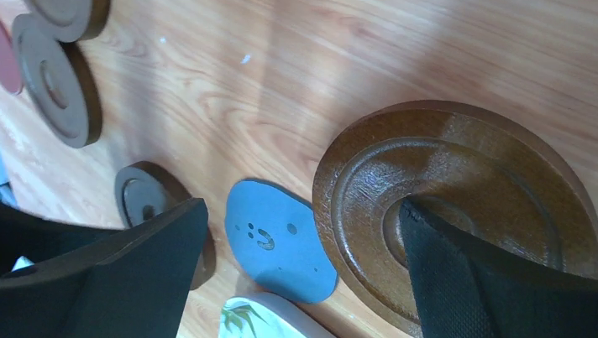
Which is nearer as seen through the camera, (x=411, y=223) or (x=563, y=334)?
(x=563, y=334)

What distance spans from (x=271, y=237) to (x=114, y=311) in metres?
0.134

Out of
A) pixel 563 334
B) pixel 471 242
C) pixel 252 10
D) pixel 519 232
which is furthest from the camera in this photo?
pixel 252 10

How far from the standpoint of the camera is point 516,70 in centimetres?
10.8

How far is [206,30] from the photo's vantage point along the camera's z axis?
0.183 meters

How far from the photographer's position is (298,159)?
0.181m

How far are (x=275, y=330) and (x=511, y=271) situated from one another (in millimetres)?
211

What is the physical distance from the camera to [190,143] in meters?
0.231

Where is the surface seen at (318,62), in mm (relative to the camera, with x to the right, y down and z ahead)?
(8, -45, 151)

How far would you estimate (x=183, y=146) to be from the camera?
0.238 metres

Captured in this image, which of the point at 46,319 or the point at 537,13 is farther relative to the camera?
the point at 537,13

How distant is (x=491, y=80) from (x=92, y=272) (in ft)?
0.403

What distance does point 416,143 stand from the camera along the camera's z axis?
0.127 metres

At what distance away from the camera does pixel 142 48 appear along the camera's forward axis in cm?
22.1

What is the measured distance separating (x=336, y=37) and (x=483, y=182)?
0.077 metres

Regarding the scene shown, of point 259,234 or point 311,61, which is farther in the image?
point 259,234

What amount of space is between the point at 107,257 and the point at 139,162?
206 mm

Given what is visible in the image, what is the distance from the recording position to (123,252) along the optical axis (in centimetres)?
8.9

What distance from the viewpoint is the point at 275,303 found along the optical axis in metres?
0.225

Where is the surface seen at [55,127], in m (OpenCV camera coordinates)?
(-0.218, -0.037, 0.329)

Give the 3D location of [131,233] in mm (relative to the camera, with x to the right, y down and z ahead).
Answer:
(-47, 18, 104)

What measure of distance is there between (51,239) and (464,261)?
0.283 m

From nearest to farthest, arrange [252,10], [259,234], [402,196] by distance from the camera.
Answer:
[402,196] → [252,10] → [259,234]
